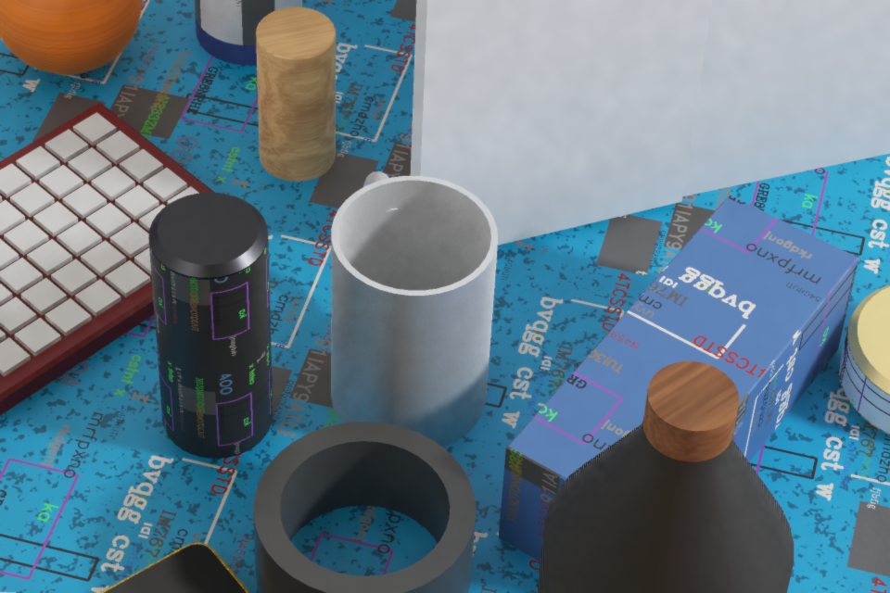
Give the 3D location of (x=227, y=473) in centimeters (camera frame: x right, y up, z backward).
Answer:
(-10.3, -8.4, -117.3)

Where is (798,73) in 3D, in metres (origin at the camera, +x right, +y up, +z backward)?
(0.182, 0.115, -1.269)

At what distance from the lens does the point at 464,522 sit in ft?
3.603

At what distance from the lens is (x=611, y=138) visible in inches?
49.15

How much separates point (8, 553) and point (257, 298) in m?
0.168

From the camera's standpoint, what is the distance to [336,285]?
113.3 centimetres

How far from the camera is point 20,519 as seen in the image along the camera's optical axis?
45.29 inches

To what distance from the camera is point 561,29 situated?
117.9 centimetres

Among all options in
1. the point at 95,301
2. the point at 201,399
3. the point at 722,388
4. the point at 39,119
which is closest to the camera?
the point at 722,388

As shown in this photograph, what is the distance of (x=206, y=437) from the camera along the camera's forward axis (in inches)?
45.77

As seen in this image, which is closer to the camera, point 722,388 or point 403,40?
point 722,388

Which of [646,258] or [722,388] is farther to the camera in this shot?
[646,258]

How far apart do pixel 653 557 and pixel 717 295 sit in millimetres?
360

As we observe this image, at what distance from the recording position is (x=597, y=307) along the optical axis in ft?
4.115

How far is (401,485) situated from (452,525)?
56 millimetres

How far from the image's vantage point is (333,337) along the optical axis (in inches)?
45.92

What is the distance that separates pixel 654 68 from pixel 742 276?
119 millimetres
